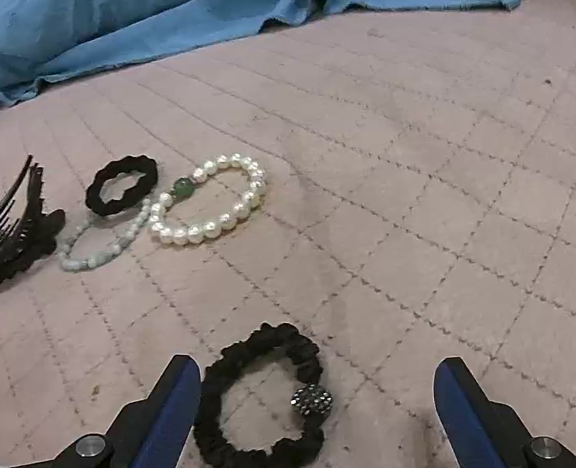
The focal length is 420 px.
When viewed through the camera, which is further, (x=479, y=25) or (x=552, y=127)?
(x=479, y=25)

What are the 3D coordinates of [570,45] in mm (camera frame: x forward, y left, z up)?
(274, -240, 168)

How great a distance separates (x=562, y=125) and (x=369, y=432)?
0.685ft

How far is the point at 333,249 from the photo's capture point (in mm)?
190

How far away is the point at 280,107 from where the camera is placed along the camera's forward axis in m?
0.29

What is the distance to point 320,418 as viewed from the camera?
0.13 m

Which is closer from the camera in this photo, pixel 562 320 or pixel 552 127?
pixel 562 320

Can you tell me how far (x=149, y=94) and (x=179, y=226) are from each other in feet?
0.66

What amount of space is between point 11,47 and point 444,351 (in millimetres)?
669

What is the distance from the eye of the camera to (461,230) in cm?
17.7

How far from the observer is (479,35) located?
308 millimetres

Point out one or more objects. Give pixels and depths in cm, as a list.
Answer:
- pink quilted cover [528,191]: 18.1 cm
- black scrunchie [256,415]: 14.4 cm

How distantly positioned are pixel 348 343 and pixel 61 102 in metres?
0.46

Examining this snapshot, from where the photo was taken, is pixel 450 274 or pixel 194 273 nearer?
pixel 450 274

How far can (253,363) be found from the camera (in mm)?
160

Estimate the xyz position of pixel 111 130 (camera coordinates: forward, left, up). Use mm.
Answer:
(337, 155, 91)

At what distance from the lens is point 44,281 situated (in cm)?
22.8

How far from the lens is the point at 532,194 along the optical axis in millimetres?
180
